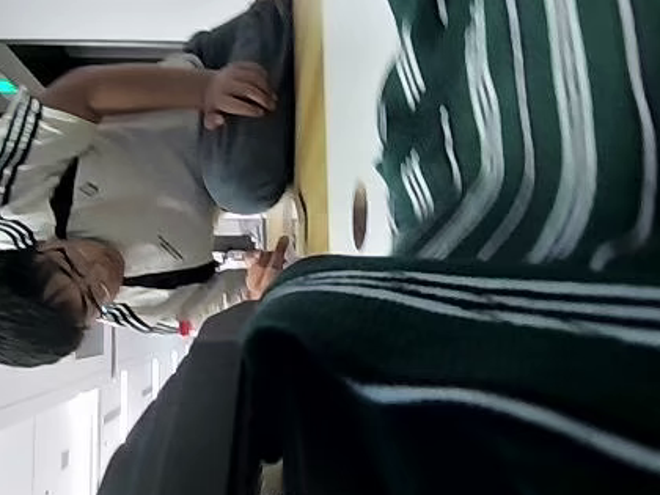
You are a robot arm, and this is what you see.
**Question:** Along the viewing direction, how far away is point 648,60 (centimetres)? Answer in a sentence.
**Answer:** From the viewpoint of this photo, point 648,60 is 9.0 cm away.

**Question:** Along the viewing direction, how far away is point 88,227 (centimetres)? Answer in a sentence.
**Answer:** From the viewpoint of this photo, point 88,227 is 86.7 cm away.

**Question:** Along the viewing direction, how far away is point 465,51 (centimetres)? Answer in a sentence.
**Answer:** From the viewpoint of this photo, point 465,51 is 14.5 cm away.

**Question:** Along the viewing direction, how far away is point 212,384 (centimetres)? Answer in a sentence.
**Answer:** From the viewpoint of this photo, point 212,384 is 6.3 cm away.

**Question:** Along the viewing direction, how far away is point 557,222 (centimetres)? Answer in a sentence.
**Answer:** From the viewpoint of this photo, point 557,222 is 10.9 cm away.

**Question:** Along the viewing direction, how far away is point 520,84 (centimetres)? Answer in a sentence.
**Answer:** From the viewpoint of this photo, point 520,84 is 12.3 cm away.

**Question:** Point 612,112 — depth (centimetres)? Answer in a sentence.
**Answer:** From the lens, point 612,112 is about 9.7 cm away.

